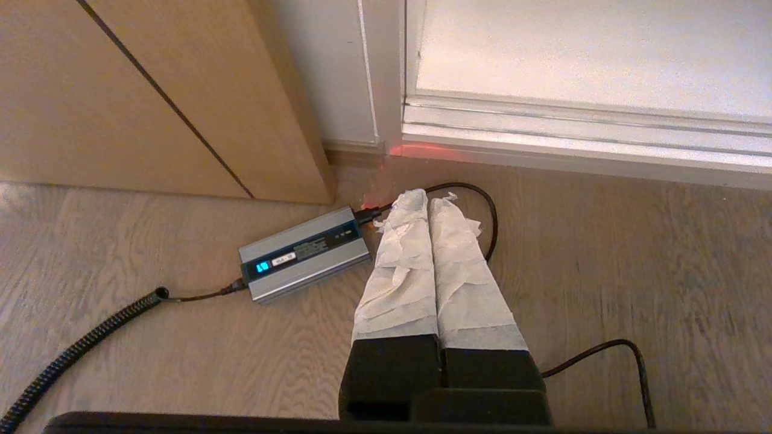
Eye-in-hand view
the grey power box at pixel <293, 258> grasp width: 0.108 metres
